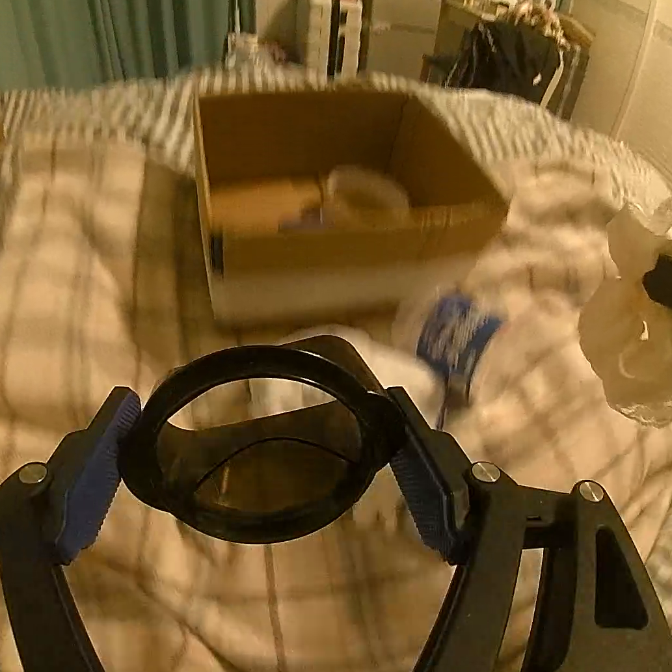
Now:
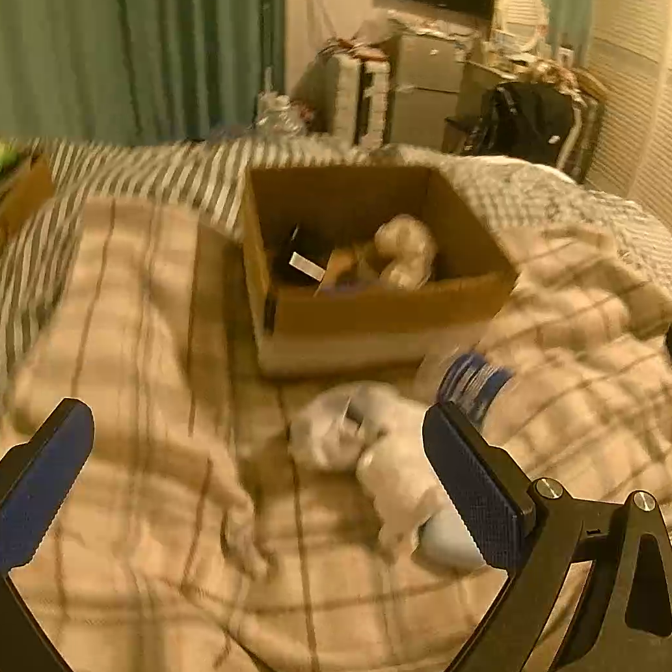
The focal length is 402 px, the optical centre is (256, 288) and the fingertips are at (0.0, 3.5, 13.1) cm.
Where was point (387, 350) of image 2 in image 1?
[358, 290]
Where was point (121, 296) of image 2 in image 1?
[58, 245]
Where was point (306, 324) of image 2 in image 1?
[263, 264]
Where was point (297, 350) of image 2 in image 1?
[255, 294]
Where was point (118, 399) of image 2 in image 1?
[51, 360]
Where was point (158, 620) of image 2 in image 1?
[106, 613]
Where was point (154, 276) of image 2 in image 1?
[95, 220]
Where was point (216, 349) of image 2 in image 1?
[164, 297]
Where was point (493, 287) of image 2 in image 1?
[478, 219]
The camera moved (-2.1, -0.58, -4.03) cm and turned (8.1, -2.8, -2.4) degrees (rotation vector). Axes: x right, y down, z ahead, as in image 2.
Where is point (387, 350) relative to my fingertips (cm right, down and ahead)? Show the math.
Match in image 1: (358, 290)
Lens distortion: small
With the camera's turn undone = (358, 290) rotated by (-8.1, 2.8, 2.4) degrees = (379, 353)
Parallax in x = 379 - 387 = -8 px, too small to triangulate
Depth ≈ 31.0 cm
Right of the camera ≈ 10.6 cm
Down from the camera ≈ 5.0 cm
From the fingertips = (right, down, depth) - fingertips = (10.6, 5.0, 31.0) - (0.0, 3.5, 13.1) = (10.6, 1.5, 17.9) cm
Is that point where the fingertips would close? no
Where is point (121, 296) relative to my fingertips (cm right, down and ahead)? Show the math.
Match in image 1: (58, 245)
Lens distortion: too large to triangulate
Depth ≈ 33.0 cm
Right of the camera ≈ -11.6 cm
Down from the camera ≈ 0.6 cm
From the fingertips = (right, down, depth) - fingertips = (-11.6, 0.6, 33.0) - (0.0, 3.5, 13.1) = (-11.6, -2.9, 19.9) cm
Is that point where the fingertips would close? no
